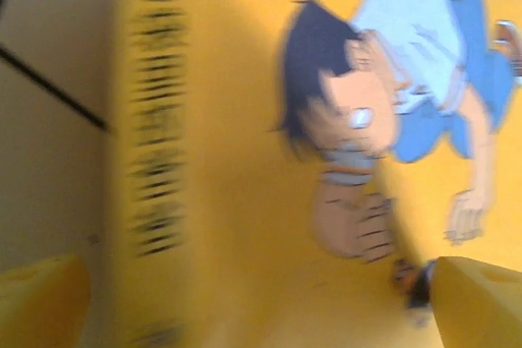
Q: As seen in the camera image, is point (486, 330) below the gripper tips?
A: Yes.
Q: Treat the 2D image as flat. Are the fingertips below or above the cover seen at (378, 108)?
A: In the 2D image, the fingertips are below the cover seen at (378, 108).
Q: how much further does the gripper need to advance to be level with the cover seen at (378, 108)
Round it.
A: That'd be 2 cm.
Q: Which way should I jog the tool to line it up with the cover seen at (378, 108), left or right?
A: right
